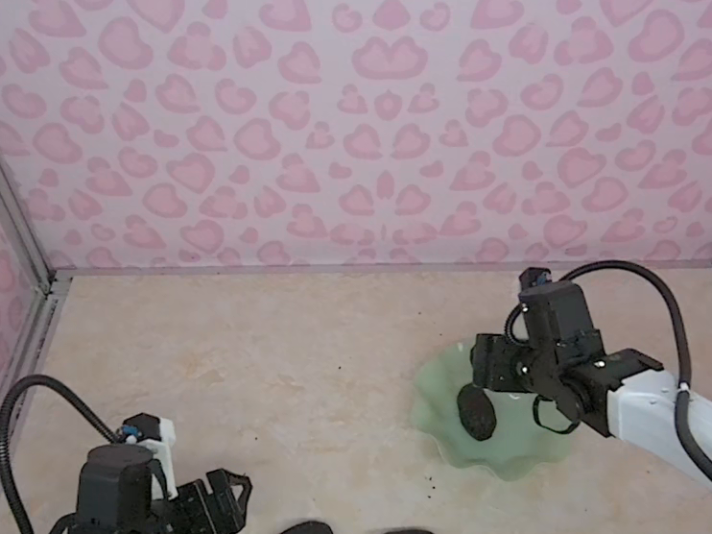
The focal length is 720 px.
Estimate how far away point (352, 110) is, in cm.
104.4
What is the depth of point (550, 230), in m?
1.218
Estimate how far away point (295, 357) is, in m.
1.122
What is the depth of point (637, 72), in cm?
99.9
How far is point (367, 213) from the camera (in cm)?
118.1
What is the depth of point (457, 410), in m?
1.035
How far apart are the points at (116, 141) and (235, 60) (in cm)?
22.9
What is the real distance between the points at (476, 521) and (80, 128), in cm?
79.7
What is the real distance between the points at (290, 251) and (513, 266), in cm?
39.2
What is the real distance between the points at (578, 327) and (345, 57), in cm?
51.3
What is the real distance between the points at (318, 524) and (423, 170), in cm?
56.2
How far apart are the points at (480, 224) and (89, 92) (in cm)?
63.5
